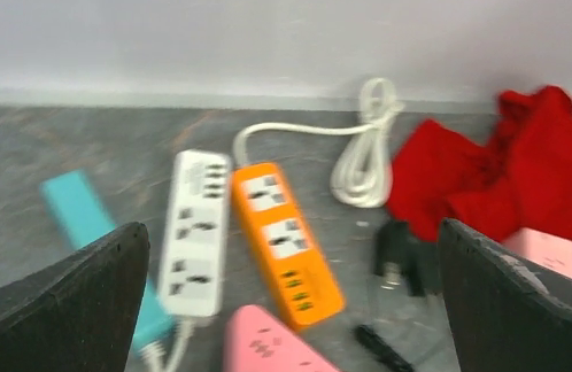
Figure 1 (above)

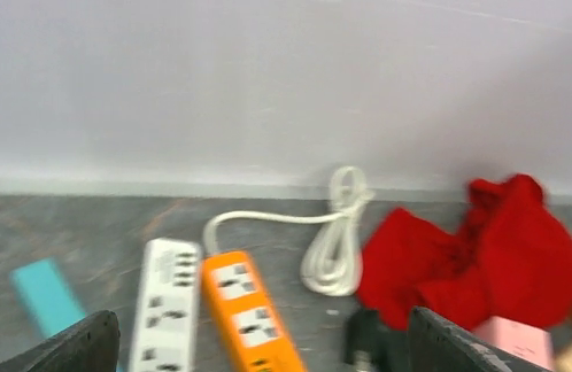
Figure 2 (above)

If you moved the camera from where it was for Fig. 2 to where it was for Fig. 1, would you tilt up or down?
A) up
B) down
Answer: B
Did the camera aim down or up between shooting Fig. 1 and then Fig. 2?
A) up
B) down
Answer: A
